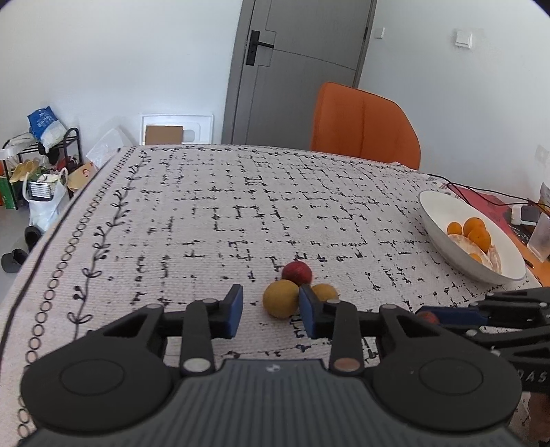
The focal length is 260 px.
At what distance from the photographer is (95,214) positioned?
221 mm

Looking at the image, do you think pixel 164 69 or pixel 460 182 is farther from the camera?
pixel 164 69

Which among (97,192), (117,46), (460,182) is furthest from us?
(117,46)

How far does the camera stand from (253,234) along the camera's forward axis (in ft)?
0.775

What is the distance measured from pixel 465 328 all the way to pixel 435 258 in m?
0.174

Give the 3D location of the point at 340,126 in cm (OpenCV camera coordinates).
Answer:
(20.1, -31.1, 70.6)

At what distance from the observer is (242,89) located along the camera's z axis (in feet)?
4.643

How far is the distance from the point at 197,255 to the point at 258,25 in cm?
158.4

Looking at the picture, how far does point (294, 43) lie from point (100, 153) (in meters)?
1.361

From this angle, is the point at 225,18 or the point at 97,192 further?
the point at 225,18

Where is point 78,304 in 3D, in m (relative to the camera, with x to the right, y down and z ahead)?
(-0.138, 0.054, 0.138)

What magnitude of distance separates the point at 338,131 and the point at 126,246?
0.677 metres

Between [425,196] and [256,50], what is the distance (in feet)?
4.739

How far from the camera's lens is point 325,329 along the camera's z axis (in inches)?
3.94

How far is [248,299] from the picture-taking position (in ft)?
0.591

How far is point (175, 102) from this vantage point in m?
1.361

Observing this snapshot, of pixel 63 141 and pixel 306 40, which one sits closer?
pixel 63 141

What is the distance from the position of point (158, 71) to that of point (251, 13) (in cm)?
65.8

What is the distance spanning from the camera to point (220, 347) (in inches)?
5.70

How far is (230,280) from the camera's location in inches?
7.43

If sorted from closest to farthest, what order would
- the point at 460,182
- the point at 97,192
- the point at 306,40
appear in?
1. the point at 97,192
2. the point at 460,182
3. the point at 306,40

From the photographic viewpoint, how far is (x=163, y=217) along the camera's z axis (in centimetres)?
23.9

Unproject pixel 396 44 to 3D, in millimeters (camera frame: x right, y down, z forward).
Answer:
(746, -1121, 1111)
